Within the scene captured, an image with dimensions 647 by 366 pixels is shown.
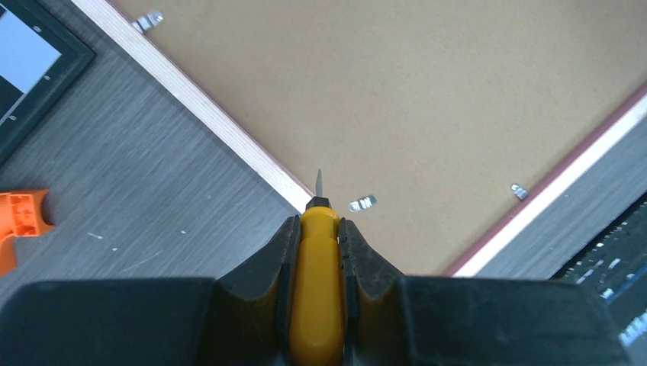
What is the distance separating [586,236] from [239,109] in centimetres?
34.9

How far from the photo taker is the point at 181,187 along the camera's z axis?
0.857 ft

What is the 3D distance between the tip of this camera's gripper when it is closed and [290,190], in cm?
11.9

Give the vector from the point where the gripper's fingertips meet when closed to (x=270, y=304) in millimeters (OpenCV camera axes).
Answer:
(-4, -2, -107)

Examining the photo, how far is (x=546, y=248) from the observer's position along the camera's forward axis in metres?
0.32

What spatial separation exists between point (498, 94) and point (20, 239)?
39.6 centimetres

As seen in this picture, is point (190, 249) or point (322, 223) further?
point (190, 249)

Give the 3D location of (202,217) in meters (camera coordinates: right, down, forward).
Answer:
(-0.099, 0.027, 0.269)

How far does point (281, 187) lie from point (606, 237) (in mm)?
326

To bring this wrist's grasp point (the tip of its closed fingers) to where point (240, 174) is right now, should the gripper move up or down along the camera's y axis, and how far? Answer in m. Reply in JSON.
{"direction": "up", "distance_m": 0.027}

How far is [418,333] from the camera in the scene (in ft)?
0.10

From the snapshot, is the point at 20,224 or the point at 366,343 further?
the point at 20,224

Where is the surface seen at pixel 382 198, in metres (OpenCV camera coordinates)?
(0.050, 0.011, 0.278)

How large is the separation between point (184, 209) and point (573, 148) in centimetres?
33.8

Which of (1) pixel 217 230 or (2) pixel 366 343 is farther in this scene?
(1) pixel 217 230

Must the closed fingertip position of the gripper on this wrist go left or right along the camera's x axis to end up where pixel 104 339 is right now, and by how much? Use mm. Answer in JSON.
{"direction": "left", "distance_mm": 18}

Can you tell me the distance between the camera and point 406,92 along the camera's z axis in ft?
0.85

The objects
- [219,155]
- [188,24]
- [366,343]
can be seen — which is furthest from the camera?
[219,155]

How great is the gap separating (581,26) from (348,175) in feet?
0.73

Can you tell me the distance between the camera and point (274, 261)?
0.301ft

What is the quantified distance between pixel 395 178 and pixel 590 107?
0.596ft

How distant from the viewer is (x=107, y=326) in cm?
3.1

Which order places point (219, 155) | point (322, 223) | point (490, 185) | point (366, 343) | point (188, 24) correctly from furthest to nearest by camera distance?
point (490, 185)
point (219, 155)
point (188, 24)
point (322, 223)
point (366, 343)

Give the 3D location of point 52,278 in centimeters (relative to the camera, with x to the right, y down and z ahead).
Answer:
(-22.0, 7.6, 26.4)

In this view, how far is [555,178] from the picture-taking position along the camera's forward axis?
11.37 inches

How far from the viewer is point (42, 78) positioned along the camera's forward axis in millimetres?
213

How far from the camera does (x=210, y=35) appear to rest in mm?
232
